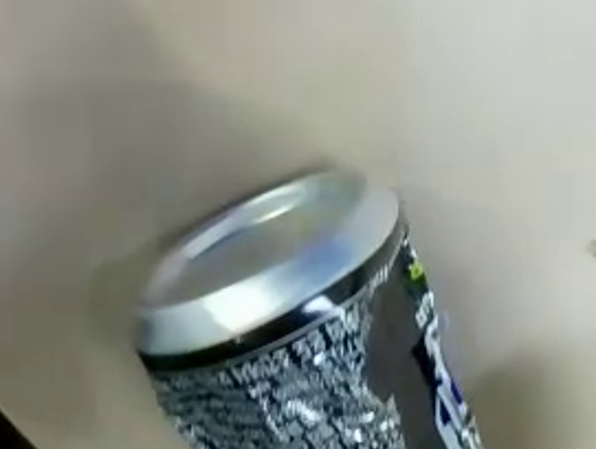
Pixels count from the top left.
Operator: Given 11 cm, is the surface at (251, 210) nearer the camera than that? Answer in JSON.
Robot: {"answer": false}
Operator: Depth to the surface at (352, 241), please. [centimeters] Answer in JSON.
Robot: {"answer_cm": 12.3}
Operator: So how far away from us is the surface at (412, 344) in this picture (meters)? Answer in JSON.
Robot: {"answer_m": 0.133}
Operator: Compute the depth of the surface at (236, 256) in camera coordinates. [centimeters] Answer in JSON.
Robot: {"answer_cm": 13.1}
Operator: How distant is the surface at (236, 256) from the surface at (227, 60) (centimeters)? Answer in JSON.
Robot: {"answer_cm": 4.5}
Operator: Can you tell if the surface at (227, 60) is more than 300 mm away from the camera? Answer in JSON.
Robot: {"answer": false}
